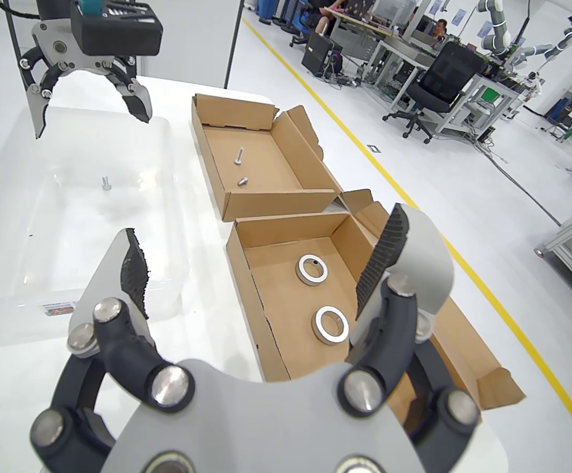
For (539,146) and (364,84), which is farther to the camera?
(539,146)

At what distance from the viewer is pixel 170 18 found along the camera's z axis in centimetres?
77.6

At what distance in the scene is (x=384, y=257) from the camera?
0.095 m

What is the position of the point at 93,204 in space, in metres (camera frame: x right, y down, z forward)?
(-0.291, -0.047, 0.357)

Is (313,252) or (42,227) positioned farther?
(313,252)

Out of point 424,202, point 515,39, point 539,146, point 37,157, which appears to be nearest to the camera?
point 37,157

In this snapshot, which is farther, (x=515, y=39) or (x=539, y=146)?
(x=539, y=146)

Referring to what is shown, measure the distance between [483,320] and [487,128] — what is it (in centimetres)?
379.3

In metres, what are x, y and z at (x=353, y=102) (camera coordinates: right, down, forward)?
(0.844, -1.723, 3.193)

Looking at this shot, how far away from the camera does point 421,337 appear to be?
7.9cm

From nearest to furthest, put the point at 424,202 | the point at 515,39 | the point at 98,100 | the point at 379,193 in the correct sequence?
1. the point at 98,100
2. the point at 379,193
3. the point at 424,202
4. the point at 515,39

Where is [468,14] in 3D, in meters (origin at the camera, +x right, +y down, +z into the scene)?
(2.801, -3.356, 3.511)

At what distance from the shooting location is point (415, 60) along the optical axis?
3.192 metres

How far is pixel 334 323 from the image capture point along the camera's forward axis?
37.9cm

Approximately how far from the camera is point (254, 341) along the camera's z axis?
1.061 feet

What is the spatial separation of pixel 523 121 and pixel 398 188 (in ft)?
18.447

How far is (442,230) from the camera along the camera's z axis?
2.063 m

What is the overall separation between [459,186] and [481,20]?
2.875m

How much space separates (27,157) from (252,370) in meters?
0.432

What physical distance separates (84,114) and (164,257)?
0.243 metres

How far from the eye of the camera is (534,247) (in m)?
2.400

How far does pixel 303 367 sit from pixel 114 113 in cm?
44.6

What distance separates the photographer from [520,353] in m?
1.546
